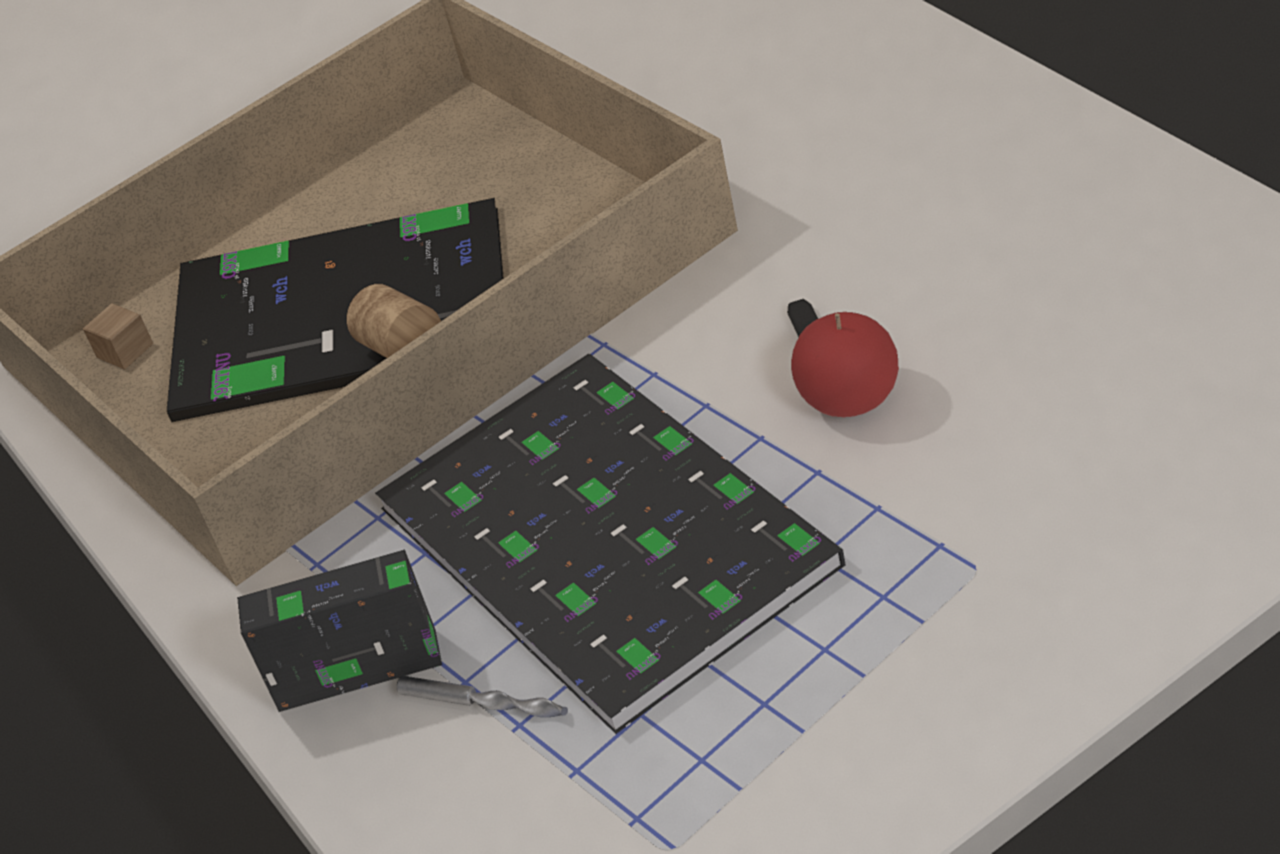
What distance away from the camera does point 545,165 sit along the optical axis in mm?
1449

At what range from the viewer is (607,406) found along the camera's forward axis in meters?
1.246

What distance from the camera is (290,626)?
1.098 m

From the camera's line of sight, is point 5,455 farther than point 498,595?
Yes

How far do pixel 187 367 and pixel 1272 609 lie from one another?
68.6 cm

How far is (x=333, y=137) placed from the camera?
4.891 ft

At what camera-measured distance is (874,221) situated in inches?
53.04

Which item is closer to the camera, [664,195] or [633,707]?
[633,707]

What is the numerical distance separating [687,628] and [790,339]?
243 millimetres

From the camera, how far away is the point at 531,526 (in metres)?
1.187

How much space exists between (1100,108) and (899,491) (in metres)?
0.363

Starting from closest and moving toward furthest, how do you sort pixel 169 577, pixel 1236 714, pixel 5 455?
1. pixel 169 577
2. pixel 1236 714
3. pixel 5 455

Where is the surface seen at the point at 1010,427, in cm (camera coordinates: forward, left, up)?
(119.5, -21.1, 0.0)

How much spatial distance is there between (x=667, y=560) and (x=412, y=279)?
0.323 meters

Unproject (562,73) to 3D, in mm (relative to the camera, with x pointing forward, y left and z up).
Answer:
(1417, 52, 239)

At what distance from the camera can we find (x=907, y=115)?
1.421 m

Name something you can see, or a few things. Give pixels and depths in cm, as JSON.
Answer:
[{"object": "box", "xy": [339, 630], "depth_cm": 110.8}]

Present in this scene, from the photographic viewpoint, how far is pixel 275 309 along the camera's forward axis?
1.373 metres
